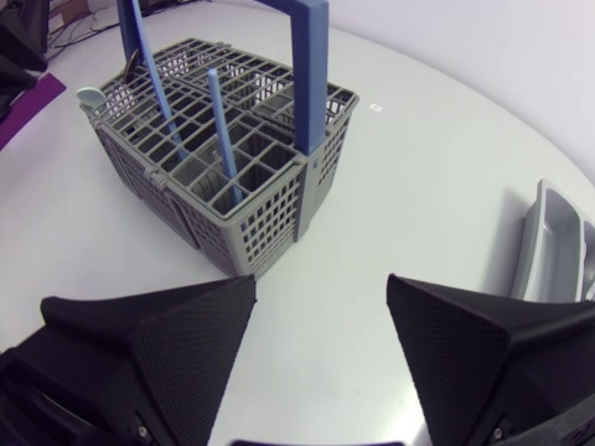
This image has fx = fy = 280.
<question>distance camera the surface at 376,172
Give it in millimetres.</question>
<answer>It's 318 millimetres away.</answer>
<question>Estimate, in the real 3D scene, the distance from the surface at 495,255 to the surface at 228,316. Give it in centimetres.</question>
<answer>My estimate is 30.6 centimetres.</answer>
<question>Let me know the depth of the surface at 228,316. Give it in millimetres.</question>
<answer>About 92 millimetres.</answer>
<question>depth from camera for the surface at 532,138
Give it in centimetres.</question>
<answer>Somewhere near 40.6 centimetres.</answer>
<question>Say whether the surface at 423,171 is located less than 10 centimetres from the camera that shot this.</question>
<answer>No</answer>
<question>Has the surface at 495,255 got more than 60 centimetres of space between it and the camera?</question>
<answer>No</answer>
